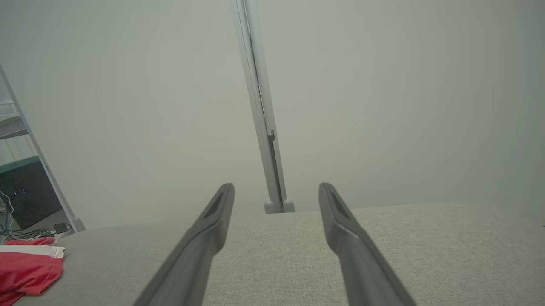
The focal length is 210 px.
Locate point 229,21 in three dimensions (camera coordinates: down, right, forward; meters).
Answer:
(-0.436, -0.130, 0.606)

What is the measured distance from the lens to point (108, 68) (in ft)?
2.30

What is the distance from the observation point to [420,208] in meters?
0.41

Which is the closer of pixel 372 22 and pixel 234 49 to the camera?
pixel 372 22

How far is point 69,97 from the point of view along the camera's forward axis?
2.494ft

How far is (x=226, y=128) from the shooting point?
2.363ft

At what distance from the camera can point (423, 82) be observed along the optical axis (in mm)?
575

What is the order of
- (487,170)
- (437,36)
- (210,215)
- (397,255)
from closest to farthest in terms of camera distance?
(210,215)
(397,255)
(437,36)
(487,170)

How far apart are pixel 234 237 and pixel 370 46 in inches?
23.78

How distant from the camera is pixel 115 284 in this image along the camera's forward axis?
314 mm

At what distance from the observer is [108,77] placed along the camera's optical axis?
28.10 inches

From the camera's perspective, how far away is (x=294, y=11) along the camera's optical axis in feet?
1.88

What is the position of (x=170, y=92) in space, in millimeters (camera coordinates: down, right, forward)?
(-264, -350, 703)

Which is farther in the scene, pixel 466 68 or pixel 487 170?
pixel 487 170

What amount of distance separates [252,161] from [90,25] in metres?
0.70

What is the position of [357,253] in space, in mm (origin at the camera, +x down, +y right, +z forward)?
(28, 28, 70)

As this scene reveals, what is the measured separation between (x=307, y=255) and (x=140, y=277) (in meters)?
0.26

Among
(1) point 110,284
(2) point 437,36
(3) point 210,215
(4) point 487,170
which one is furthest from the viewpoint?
(4) point 487,170

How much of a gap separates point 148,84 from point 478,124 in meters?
1.03

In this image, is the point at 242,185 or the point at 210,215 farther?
the point at 242,185

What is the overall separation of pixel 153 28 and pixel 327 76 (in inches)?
21.98

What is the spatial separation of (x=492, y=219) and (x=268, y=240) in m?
0.38

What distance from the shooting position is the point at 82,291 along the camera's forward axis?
31.3 cm
